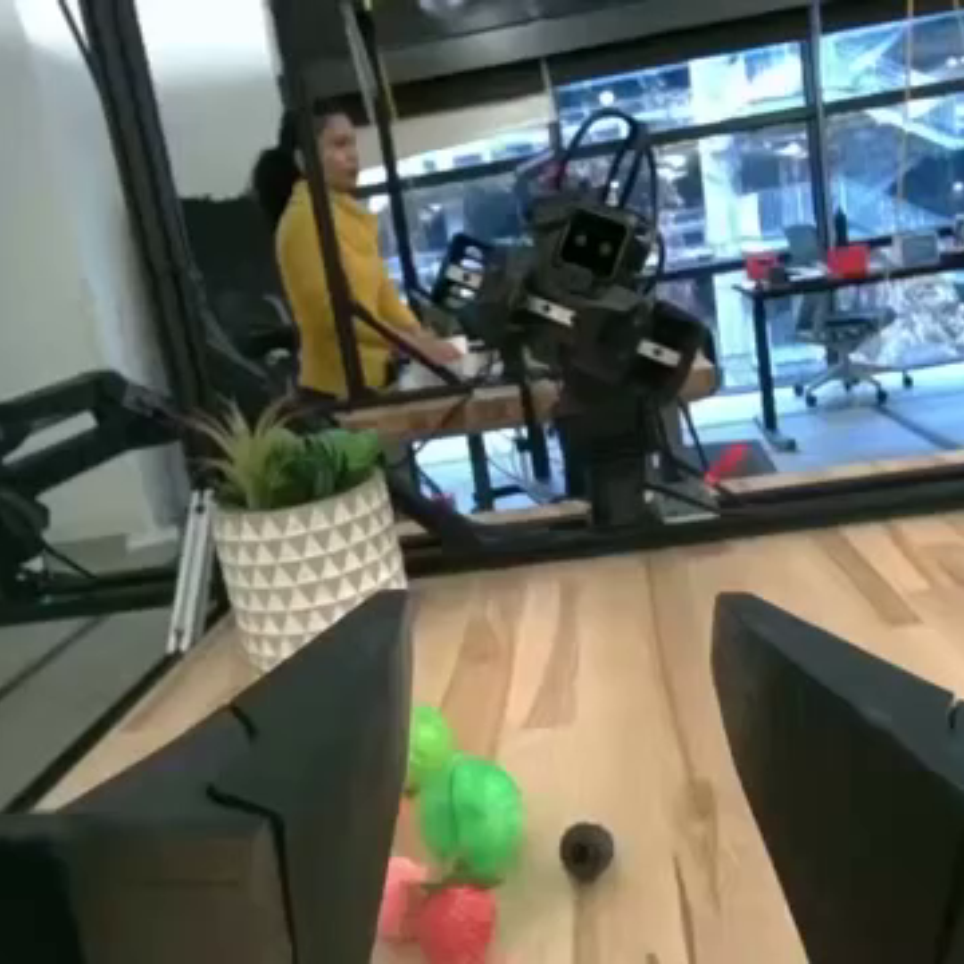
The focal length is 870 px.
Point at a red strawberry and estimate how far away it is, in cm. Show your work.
Pixel: (456, 919)
Endpoints: (416, 925), (494, 925)
Apparent span = 494 − 416 = 78 px
Real span ≈ 3.0 cm
Distance from the camera = focal length × real span / apparent span = 870 × 3.0 / 78 = 33.5 cm
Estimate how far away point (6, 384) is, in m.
3.719
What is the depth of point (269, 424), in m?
0.611
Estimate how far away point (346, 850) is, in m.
0.073
